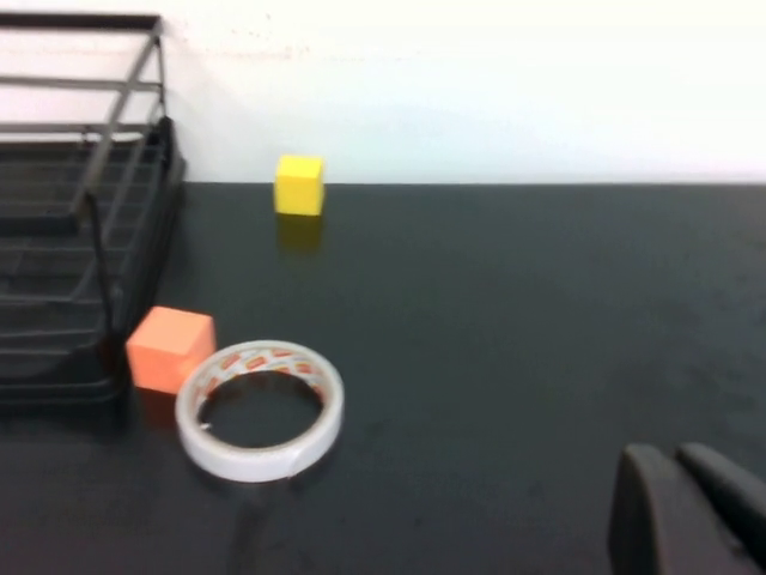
the yellow cube - width ... 1.5 inches
the yellow cube/the tape roll closer to camera ... the tape roll
